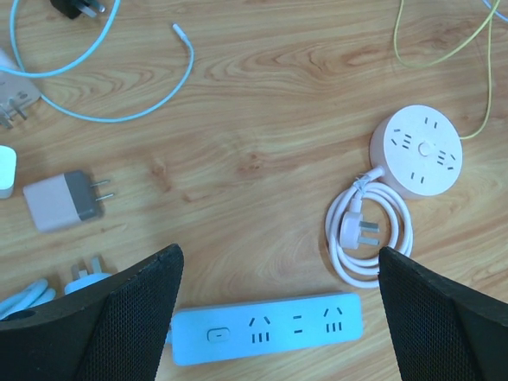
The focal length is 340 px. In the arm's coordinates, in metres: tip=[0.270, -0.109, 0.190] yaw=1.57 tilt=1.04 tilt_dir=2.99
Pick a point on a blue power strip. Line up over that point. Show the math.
Blue power strip: pixel (263, 329)
Going straight down, the gripper lands at: (234, 260)
Error right in the image ≈ 0.024 m
Error up in the image ≈ -0.060 m
Image right, in the arm's axes = (cos(yaw), sin(yaw)) = (cos(1.57), sin(1.57)) = (0.001, 1.000)
Image up, in the arm's axes = (-sin(yaw), cos(yaw)) = (-1.000, 0.001)
Move = error right × image right + error up × image up = 0.024 × (0.001, 1.000) + (-0.060) × (-1.000, 0.001) = (0.060, 0.024) m
Target = tip + move = (0.270, -0.109) + (0.060, 0.024) = (0.330, -0.085) m
Distance to move = √(0.060² + 0.024²) = 0.065 m
Lined up to begin with (within 0.02 m)? 0.065 ≥ 0.02, so no
